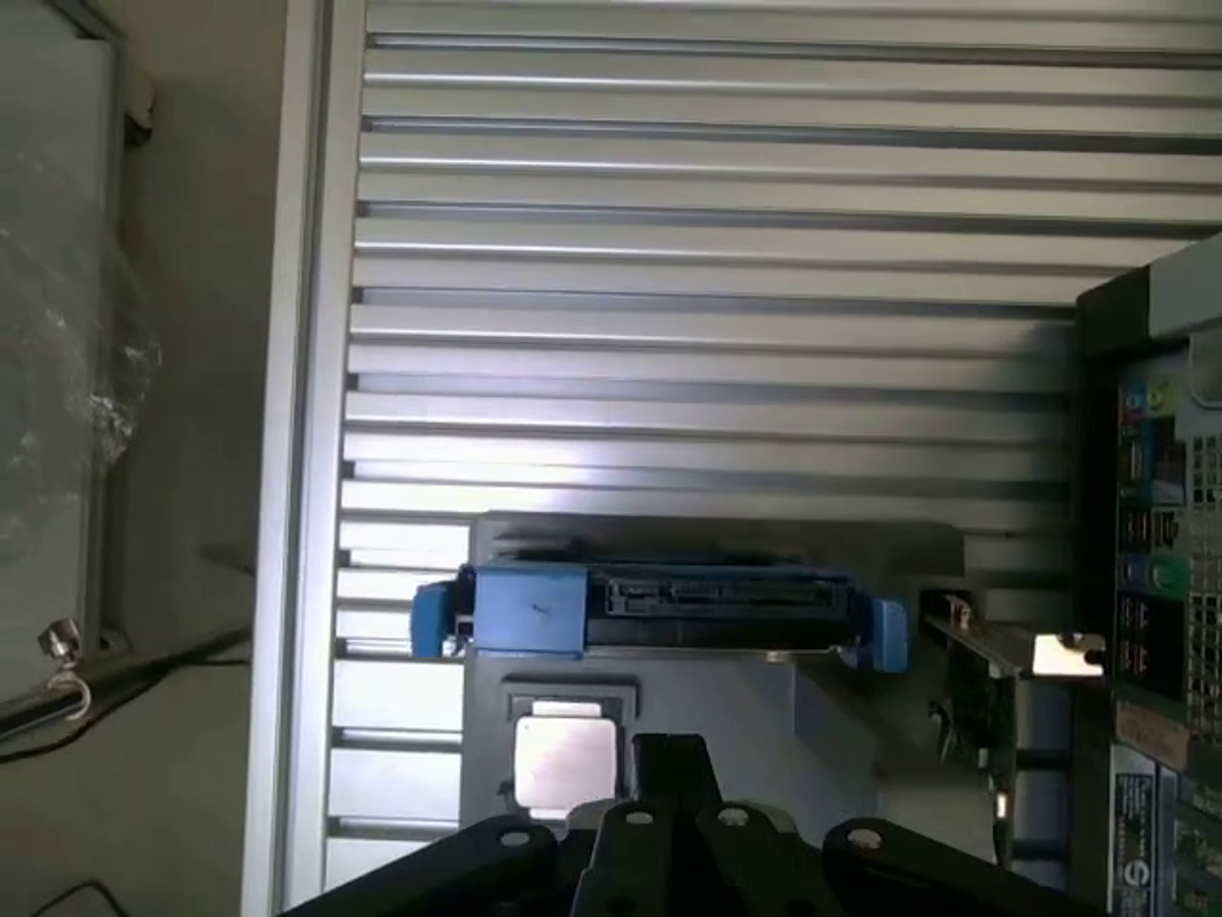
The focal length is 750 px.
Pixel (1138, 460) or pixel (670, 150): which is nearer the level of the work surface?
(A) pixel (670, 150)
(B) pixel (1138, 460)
(A)
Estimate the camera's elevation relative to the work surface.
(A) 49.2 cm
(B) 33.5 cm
(B)
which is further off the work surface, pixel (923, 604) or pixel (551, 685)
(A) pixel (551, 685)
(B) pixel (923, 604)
(B)
